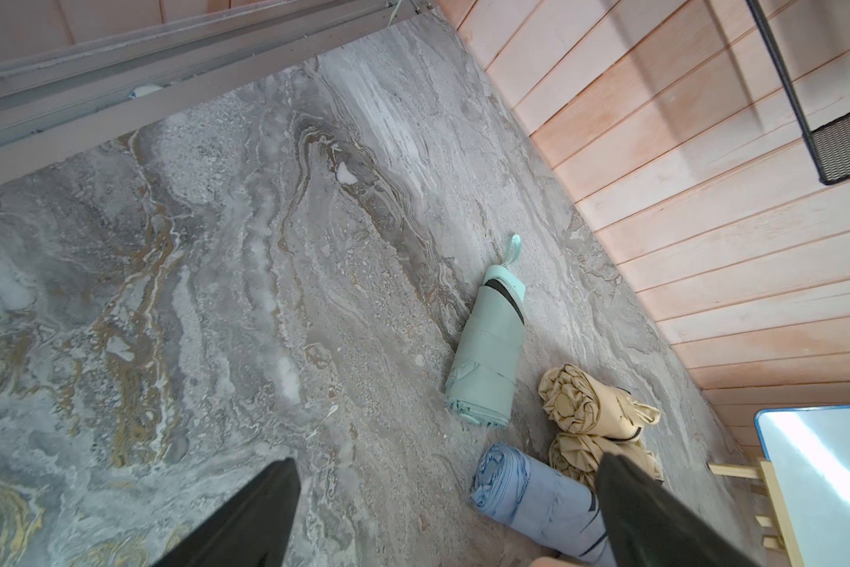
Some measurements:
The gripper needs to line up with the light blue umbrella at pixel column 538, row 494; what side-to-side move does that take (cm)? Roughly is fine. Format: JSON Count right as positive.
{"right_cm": 8}
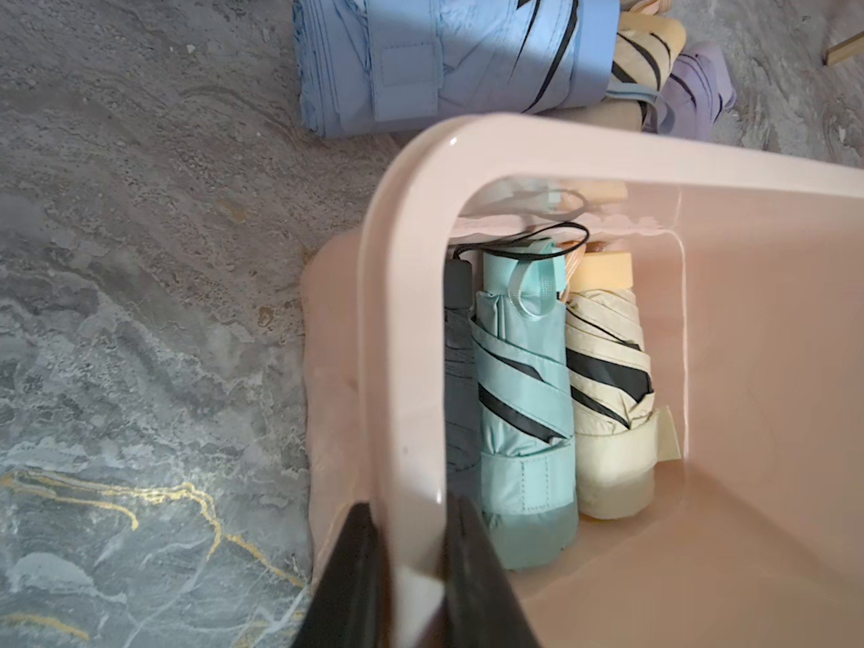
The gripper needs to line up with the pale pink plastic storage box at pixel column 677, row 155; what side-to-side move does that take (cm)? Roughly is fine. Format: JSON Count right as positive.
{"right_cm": 7}
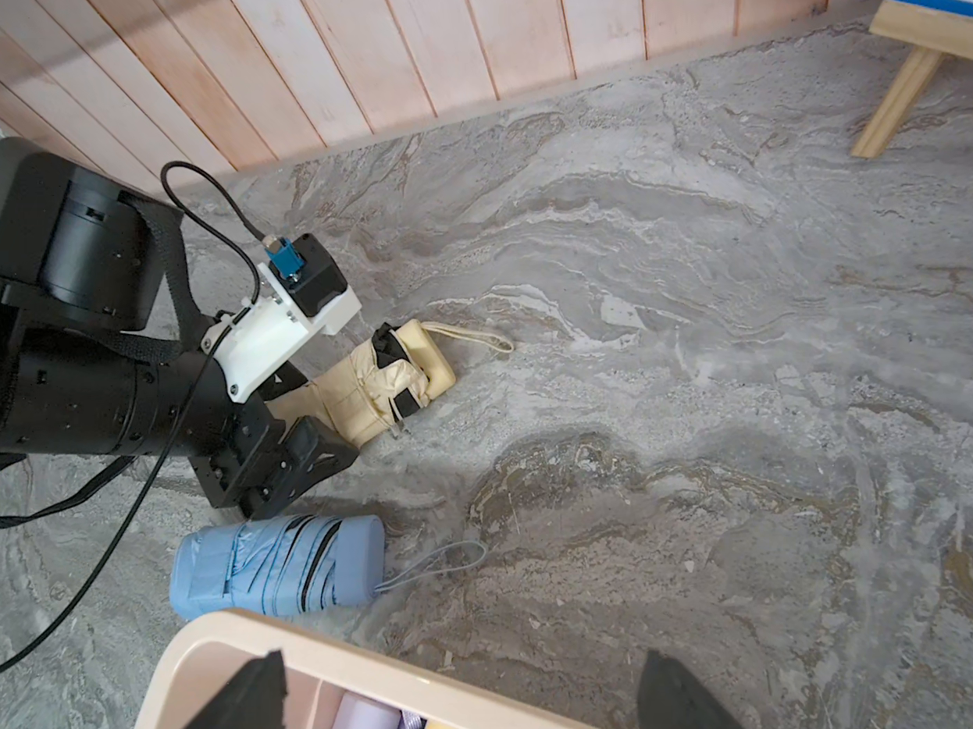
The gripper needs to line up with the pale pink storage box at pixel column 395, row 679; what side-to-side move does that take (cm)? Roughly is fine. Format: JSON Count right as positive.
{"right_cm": -3}
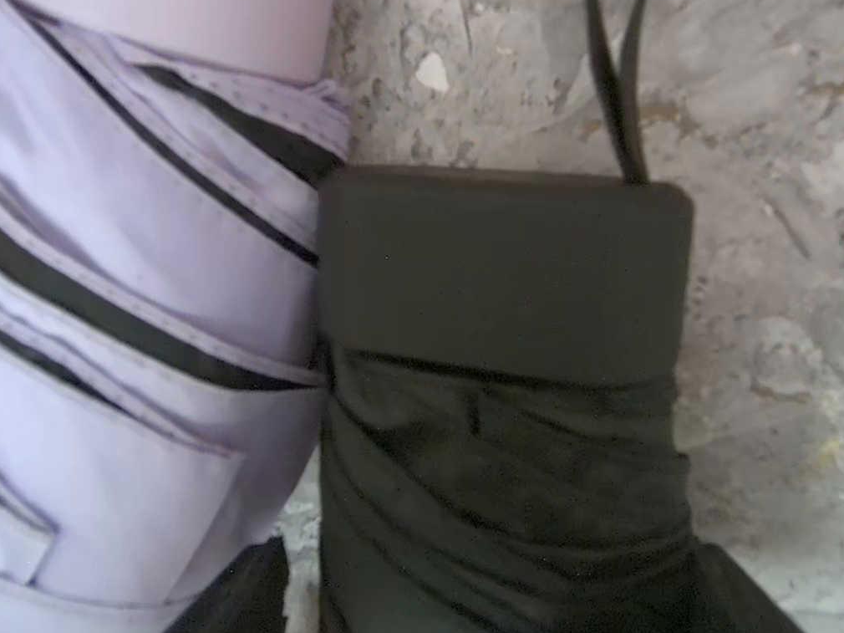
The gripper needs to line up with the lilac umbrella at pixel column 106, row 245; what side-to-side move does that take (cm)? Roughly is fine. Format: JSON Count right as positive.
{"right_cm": -6}
